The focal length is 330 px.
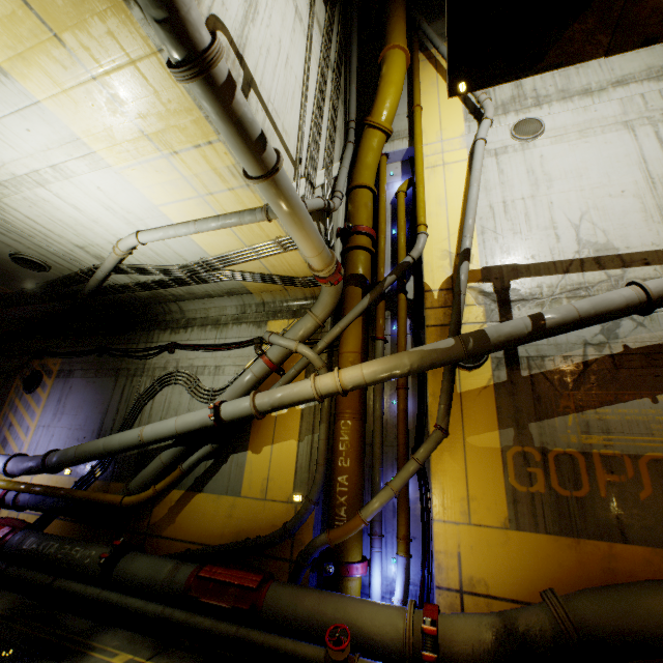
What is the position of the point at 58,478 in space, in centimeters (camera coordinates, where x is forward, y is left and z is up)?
(970, 798, -429)

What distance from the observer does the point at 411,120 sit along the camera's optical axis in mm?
10562

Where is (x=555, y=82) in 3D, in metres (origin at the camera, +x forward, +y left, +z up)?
(9.31, -6.30, 7.00)

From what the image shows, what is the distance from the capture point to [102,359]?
11.0 meters

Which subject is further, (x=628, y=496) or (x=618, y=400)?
(x=618, y=400)

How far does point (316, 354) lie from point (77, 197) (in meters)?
5.64

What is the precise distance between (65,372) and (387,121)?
13295mm

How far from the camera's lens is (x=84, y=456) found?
817 centimetres

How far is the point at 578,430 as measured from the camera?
20.2 ft

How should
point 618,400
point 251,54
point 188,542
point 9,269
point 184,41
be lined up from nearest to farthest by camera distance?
point 184,41 → point 251,54 → point 618,400 → point 188,542 → point 9,269

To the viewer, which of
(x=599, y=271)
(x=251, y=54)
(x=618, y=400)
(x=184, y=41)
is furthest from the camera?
(x=599, y=271)

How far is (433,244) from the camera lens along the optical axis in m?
8.61

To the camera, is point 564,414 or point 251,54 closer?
point 251,54

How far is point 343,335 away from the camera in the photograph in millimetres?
8219

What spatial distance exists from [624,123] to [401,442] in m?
9.49

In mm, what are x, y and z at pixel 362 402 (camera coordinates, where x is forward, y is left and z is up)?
(7570, -698, -1621)

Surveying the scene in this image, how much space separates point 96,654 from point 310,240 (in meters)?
7.21

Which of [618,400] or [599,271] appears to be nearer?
[618,400]

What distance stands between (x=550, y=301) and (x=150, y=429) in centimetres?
947

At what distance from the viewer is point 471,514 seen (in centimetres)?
620

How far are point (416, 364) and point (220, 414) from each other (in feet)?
14.4

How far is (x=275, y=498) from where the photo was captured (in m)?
7.46

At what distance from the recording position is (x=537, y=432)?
6348 mm
